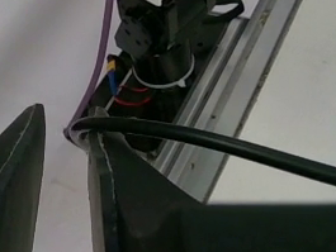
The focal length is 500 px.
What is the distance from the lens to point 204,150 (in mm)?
495

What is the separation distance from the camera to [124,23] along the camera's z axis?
1.443 ft

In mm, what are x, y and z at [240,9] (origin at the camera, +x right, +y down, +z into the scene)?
(83, -135, 581)

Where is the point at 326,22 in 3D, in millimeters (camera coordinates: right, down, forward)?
(171, -115, 564)

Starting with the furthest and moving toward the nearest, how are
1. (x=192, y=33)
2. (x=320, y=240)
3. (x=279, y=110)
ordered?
(x=279, y=110) → (x=192, y=33) → (x=320, y=240)

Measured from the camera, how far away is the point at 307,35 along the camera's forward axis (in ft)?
1.821

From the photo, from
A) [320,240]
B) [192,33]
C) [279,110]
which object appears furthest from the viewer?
[279,110]

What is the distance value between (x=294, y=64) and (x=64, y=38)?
27.3 cm

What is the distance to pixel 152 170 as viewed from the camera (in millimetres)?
101

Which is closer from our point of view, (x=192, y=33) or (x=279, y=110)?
(x=192, y=33)

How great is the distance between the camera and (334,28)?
556 mm

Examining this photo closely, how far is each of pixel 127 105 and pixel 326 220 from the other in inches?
18.89

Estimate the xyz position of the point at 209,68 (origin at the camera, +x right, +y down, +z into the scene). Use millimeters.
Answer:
(44, -63, 551)

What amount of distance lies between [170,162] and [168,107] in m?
0.059

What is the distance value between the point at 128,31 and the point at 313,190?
0.209 m

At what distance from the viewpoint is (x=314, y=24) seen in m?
0.564

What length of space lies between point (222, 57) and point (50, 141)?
0.685 ft

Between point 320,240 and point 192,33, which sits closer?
point 320,240

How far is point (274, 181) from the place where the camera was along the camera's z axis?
0.459 metres

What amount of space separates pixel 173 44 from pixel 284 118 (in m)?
0.130

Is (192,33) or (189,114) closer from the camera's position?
(192,33)

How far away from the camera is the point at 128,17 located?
16.93 inches

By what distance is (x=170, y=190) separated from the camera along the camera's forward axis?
0.299 feet
